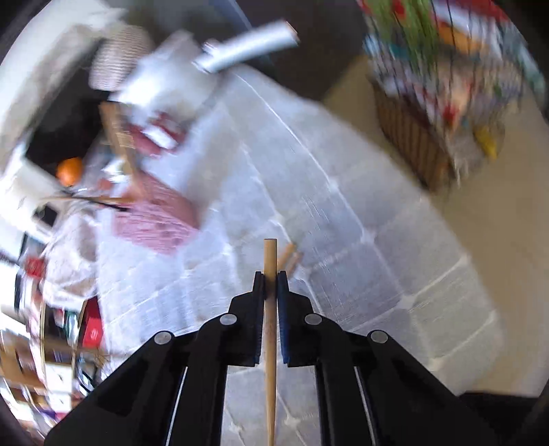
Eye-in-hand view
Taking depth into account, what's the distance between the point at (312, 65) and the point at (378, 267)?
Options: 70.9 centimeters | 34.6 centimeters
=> 70.9 centimeters
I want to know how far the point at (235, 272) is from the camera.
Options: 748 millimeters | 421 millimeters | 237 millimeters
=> 237 millimeters
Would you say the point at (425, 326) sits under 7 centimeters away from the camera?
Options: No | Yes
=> No
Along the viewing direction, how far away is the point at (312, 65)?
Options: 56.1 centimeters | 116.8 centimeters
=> 56.1 centimeters
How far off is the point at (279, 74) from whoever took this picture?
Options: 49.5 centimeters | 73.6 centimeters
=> 49.5 centimeters
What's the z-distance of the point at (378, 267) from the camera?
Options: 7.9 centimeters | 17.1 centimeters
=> 17.1 centimeters
